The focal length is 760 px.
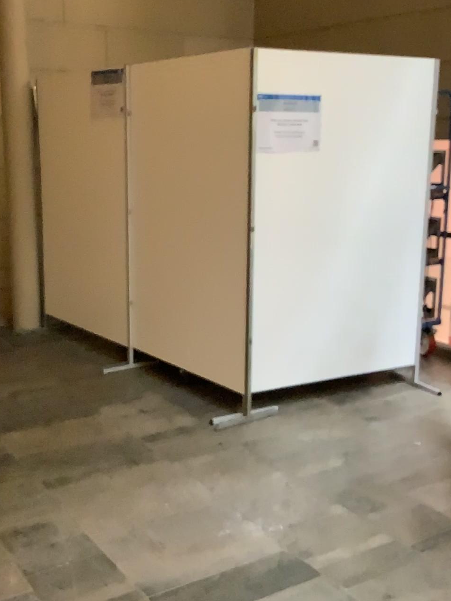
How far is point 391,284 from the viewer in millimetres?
4505

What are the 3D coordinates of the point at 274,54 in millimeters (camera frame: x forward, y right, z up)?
(3917, 255, 1273)

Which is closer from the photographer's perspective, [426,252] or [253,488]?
[253,488]

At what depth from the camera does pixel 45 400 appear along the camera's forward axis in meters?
4.33

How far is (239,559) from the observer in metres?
2.76

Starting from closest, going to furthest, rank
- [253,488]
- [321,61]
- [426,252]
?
[253,488] → [321,61] → [426,252]

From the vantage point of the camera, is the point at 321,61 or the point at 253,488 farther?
the point at 321,61

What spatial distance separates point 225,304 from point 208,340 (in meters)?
0.28

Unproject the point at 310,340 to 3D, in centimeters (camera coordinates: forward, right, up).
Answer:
(431, 48, -23)

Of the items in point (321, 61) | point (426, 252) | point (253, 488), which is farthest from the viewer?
point (426, 252)

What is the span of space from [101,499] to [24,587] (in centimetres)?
66

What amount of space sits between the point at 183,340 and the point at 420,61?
2123mm

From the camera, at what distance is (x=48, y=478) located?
3358mm

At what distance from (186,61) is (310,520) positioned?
2515mm

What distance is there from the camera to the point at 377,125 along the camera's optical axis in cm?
425

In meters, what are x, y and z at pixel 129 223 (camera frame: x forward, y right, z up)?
(4.84, -0.61, 0.49)

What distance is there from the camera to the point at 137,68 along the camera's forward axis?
457 cm

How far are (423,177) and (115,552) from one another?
2874 mm

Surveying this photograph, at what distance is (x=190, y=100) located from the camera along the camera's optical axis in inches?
165

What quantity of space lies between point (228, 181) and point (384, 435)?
5.05ft

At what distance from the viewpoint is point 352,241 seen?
4322 mm

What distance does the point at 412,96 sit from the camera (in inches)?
171
